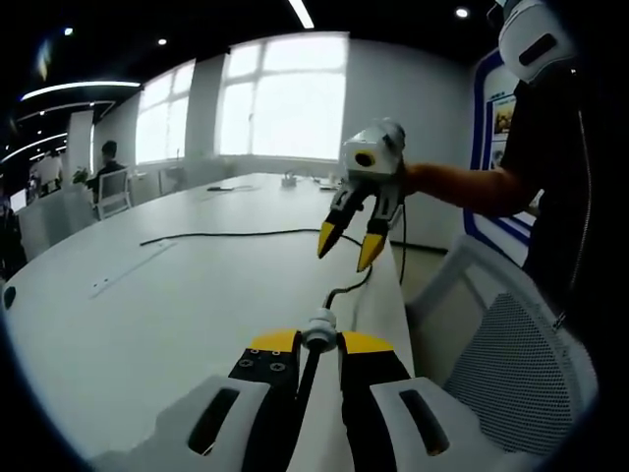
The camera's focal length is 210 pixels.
Operator: Find the distance between the spot at <152, 142> and the camera. No need to be exact. Write numbers in words.
Robot: eight feet
Operator: What's the distance to the spot at <365, 84> from the camera position? No need to be exact. Write numbers in words.
Robot: six feet
Operator: Tell me how far into the scene the spot at <415, 219> sits, measured from the camera. No need to be exact. Write numbers in words.
Robot: eight feet
Operator: How much distance separates the camera from the spot at <437, 206>? No need to be exact. Write numbers in words.
Robot: seven feet
Operator: For this image, determine the depth of the spot at <210, 170>. No need to be exact. Write numbers in words.
Robot: eight feet
Operator: Find the distance between the spot at <340, 301> and the camera. No need to be exact. Write numbers in words.
Robot: one foot
